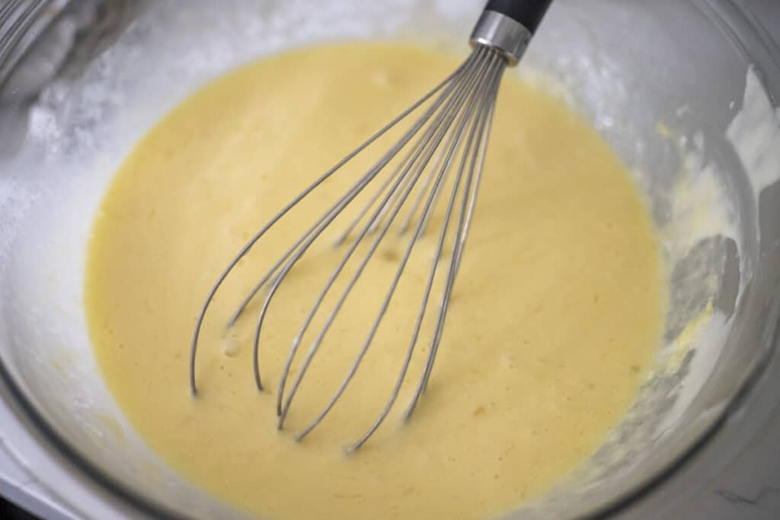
sensor-to-metal ferrule seen at (x=501, y=35) distance (m) = 0.457
the metal ferrule seen at (x=501, y=35) long side (m) = 0.021
